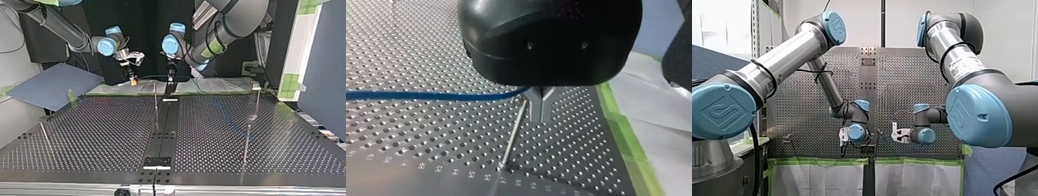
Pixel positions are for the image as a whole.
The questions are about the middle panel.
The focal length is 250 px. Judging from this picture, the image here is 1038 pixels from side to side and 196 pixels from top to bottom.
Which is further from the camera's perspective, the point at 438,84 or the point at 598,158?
the point at 438,84

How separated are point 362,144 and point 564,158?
269 millimetres

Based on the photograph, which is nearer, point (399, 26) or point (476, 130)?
point (476, 130)

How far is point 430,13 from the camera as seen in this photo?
0.659 meters

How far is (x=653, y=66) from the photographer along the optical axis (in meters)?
0.852

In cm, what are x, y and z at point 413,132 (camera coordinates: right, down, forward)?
(-14.6, 3.6, 33.6)

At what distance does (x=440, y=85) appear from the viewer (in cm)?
43.2

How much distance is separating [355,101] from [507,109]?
0.225 meters

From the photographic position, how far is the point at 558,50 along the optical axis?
0.081 meters

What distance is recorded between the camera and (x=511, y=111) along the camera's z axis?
1.401 ft

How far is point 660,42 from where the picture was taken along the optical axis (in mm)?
1002

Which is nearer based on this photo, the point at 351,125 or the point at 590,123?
the point at 351,125

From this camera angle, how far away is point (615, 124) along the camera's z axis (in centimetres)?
48.1

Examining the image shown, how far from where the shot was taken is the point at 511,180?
12.53 inches

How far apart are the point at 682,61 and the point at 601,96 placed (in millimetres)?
419

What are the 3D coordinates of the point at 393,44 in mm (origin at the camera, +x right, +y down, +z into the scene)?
(-255, -122, 495)

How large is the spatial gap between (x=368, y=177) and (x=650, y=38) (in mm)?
1074

